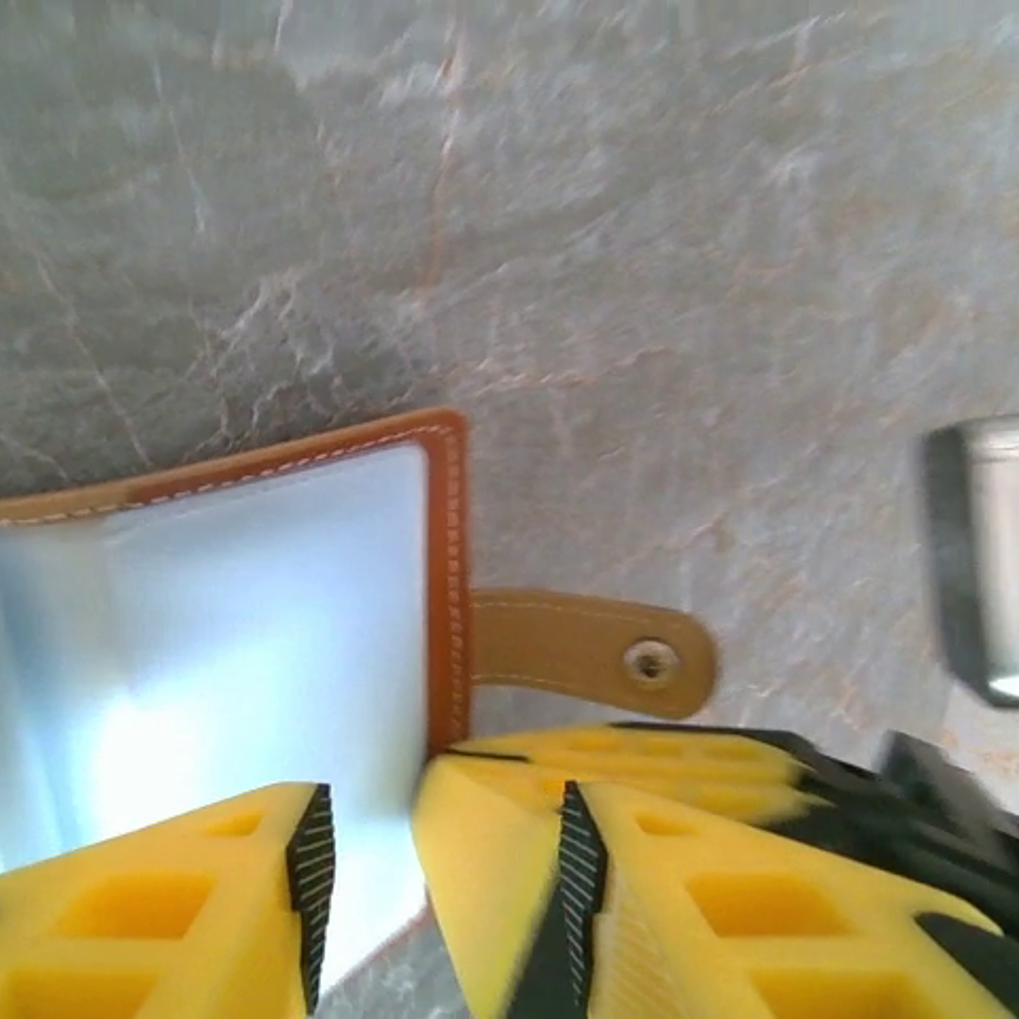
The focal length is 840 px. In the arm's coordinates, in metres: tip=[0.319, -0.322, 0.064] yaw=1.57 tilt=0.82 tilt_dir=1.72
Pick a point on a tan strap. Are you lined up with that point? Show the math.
Tan strap: pixel (627, 657)
Spot straight below the gripper: (239, 687)
Gap right in the picture ≈ 0.060 m
Gap up in the picture ≈ -0.010 m, after correcting for the viewing angle (in raw pixels, the point is above the landing spot)
Picture right, in the arm's axes = (cos(yaw), sin(yaw)) = (cos(1.57), sin(1.57)) = (0.001, 1.000)
Picture up, in the arm's axes = (-sin(yaw), cos(yaw)) = (-1.000, 0.001)
Move = gap right × picture right + gap up × picture up = 0.060 × (0.001, 1.000) + (-0.010) × (-1.000, 0.001) = (0.010, 0.060) m
New position = tip + move = (0.319, -0.322) + (0.010, 0.060) = (0.329, -0.262) m
Distance to move = √(0.010² + 0.060²) = 0.061 m
Lined up (within 0.02 m)? 0.061 ≥ 0.02, so no
